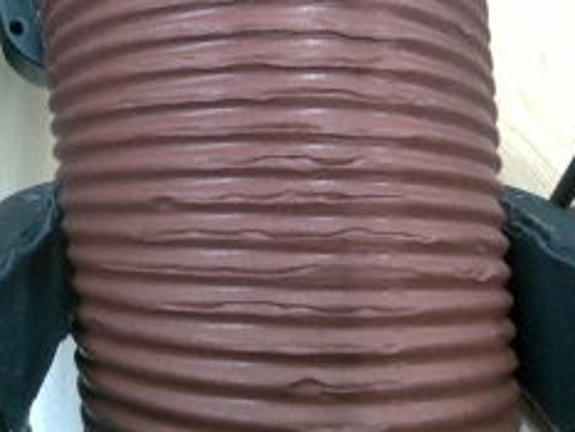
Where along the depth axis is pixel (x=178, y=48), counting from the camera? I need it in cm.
It's roughly 6.3 cm from the lens.
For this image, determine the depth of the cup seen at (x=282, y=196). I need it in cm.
The cup seen at (x=282, y=196) sits about 6.3 cm away.
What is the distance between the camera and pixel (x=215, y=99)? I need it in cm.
Maybe 6.3 cm.
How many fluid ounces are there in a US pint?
16 fluid ounces
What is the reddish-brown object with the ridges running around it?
A ripple-wall cup
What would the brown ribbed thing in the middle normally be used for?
Holding hot drinks
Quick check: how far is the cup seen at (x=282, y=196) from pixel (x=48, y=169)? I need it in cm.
That's roughly 23.9 cm.
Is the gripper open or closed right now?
The gripper is open, with its dark fingers apart on either side of the brown object.
